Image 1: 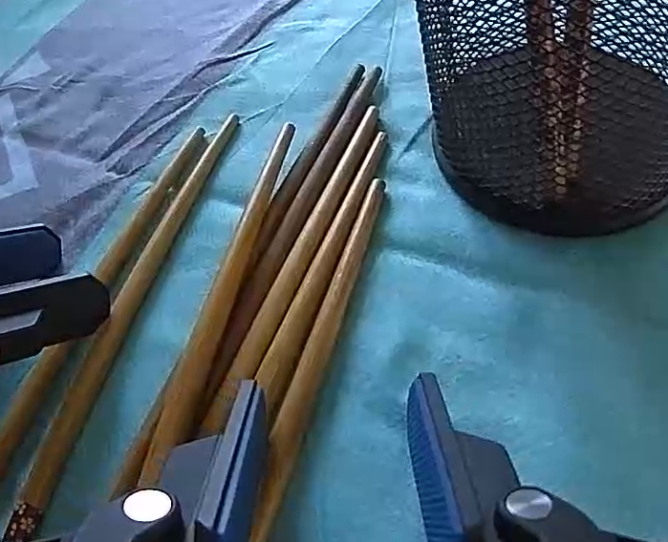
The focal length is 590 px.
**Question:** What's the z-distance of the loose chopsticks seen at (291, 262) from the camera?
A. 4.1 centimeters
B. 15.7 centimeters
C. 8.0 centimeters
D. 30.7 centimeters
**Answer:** B

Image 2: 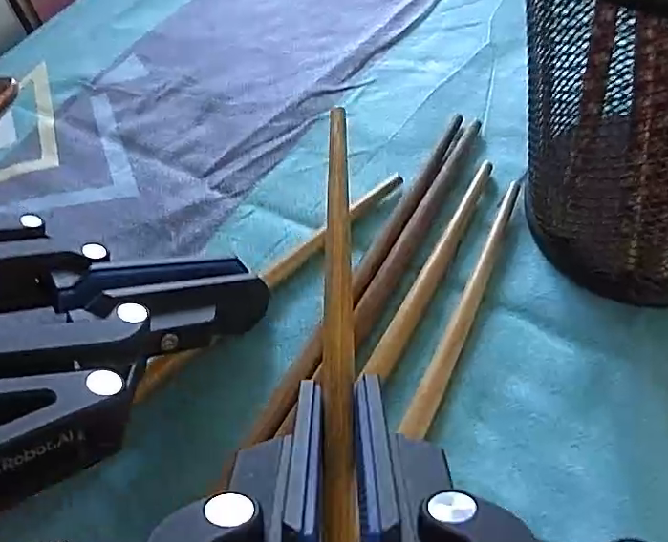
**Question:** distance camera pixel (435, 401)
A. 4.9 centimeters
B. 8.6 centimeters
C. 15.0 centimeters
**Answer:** C

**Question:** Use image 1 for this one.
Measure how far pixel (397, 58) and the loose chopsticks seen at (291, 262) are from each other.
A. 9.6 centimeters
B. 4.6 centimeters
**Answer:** A

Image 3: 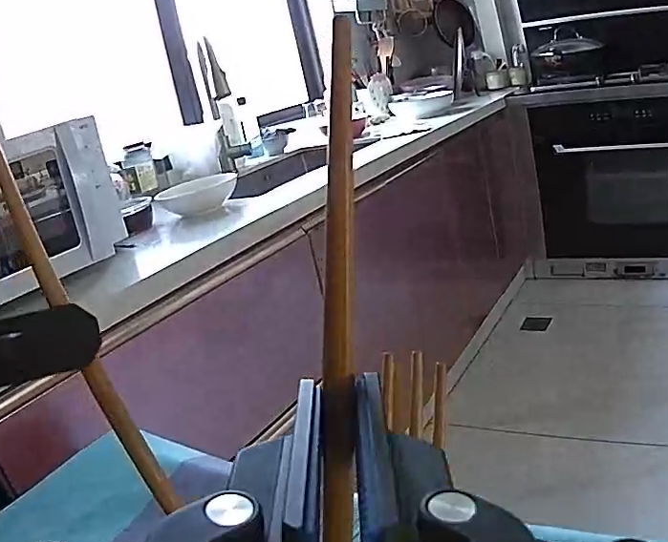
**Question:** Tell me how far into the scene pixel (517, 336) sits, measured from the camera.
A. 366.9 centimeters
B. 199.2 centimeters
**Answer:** B

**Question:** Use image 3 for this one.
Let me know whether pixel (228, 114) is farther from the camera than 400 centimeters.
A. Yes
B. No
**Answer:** B

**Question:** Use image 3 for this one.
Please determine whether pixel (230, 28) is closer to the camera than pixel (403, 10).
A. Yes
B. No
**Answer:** A

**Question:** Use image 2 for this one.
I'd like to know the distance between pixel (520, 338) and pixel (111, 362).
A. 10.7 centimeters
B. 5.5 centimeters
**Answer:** A

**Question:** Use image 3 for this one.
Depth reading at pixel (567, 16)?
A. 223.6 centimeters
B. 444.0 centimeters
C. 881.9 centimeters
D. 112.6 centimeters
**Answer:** A

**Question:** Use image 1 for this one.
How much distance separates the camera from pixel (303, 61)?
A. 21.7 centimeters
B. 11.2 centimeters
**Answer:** A

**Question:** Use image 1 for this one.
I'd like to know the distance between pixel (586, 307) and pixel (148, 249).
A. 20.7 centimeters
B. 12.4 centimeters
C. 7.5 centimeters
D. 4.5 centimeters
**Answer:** B

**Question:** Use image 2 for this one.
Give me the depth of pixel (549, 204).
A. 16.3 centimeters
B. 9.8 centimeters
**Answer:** A

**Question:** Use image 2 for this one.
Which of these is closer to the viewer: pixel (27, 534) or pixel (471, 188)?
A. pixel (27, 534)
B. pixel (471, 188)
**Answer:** A

